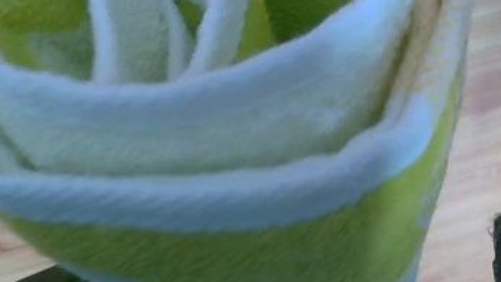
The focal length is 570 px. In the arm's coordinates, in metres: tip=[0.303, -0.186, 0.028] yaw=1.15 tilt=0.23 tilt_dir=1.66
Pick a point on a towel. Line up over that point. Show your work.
Towel: at (270, 189)
Going straight down, the gripper lands at: (315, 171)
Offset right in the picture ≈ -0.017 m
Offset up in the picture ≈ 0.071 m (measured in the arm's xy plane; from this camera angle, the point appears below the landing spot)
Picture right, in the arm's axes = (cos(yaw), sin(yaw)) = (cos(1.15), sin(1.15)) = (0.408, 0.913)
Picture up, in the arm's axes = (-sin(yaw), cos(yaw)) = (-0.913, 0.408)
Move = offset right * picture right + offset up * picture up = -0.017 * (0.408, 0.913) + 0.071 * (-0.913, 0.408) = (-0.072, 0.013) m
New position = tip + move = (0.303, -0.186) + (-0.072, 0.013) = (0.231, -0.173) m
Length of the move = sqrt((-0.072)^2 + 0.013^2) = 0.073 m
Lined up before moving (within 0.02 m)? 0.073 >= 0.02, so no
